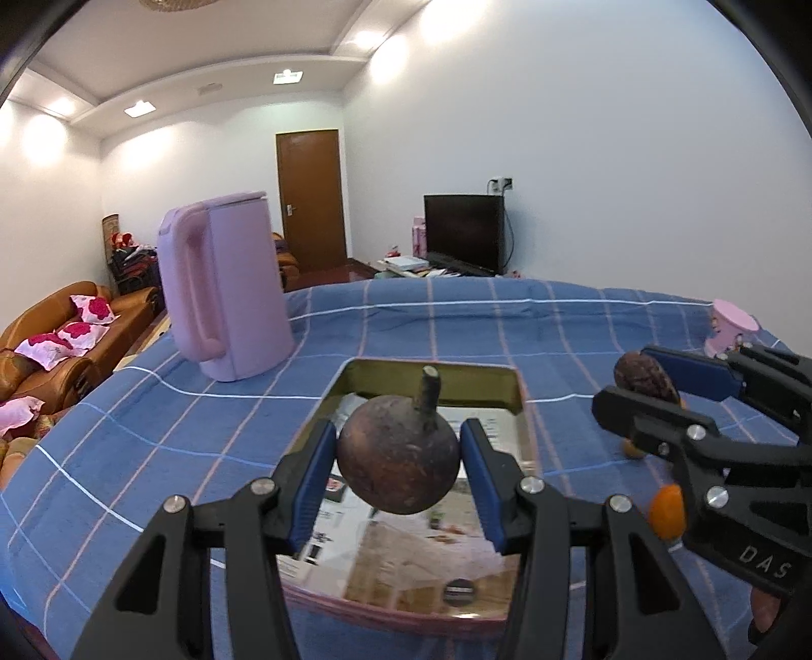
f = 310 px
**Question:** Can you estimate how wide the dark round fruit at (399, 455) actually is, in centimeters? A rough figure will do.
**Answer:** 4

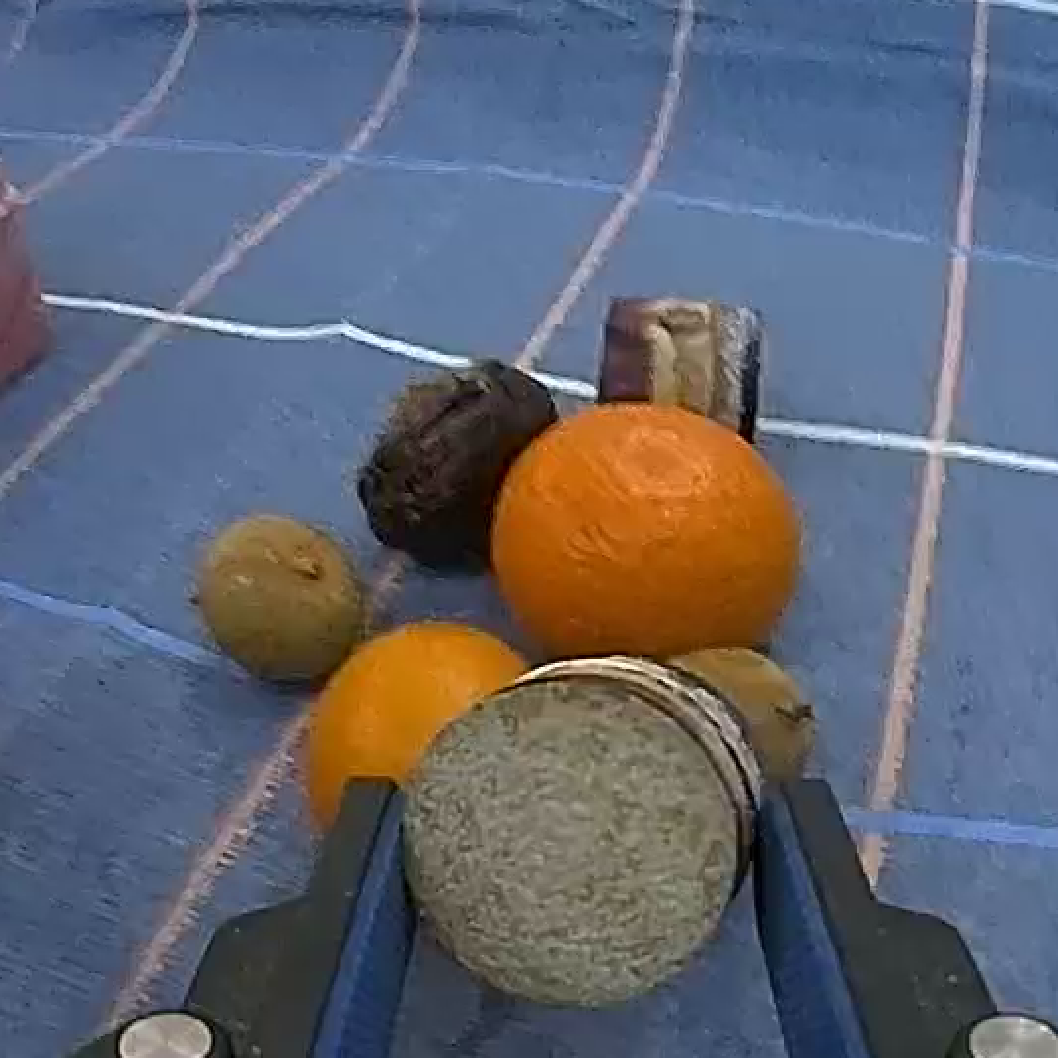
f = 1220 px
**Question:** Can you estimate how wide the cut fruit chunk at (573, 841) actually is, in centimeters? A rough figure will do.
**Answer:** 3

